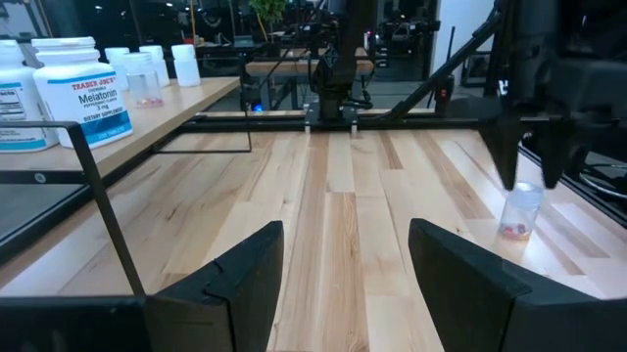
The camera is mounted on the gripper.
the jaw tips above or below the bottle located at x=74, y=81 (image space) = below
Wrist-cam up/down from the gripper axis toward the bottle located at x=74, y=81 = up
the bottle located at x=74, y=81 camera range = 9.5 in
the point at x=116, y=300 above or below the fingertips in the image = below
